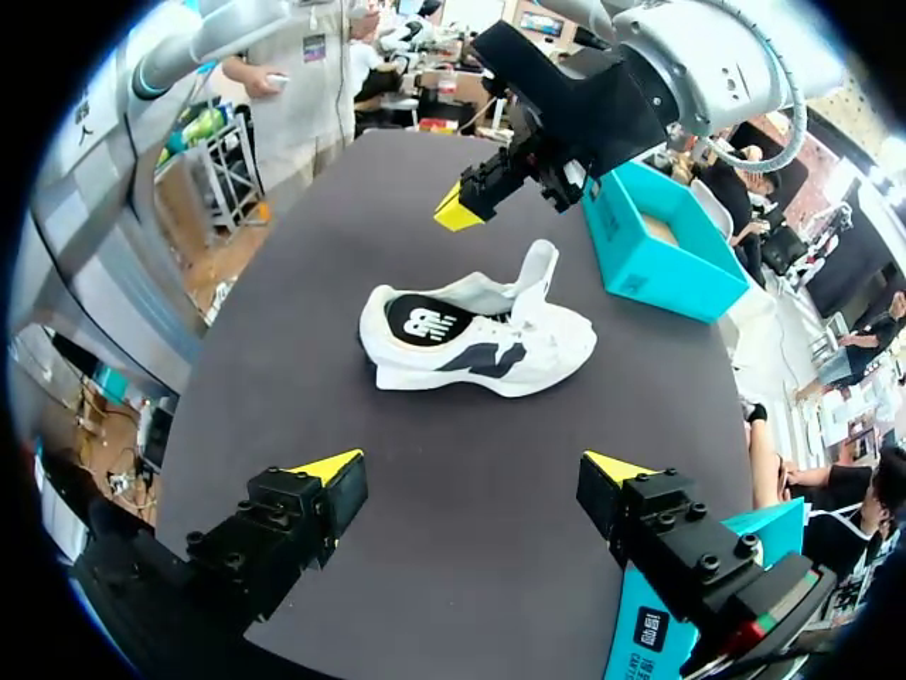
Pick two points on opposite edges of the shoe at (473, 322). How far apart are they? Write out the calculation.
True size: about 13.4 cm
Opposite edges: (461, 279), (493, 390)
Apparent size = sqrt((493 - 461)^2 + (390 - 279)^2) = 116 px
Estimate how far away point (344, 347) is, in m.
0.362
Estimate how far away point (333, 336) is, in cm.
36.8
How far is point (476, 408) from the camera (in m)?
0.350
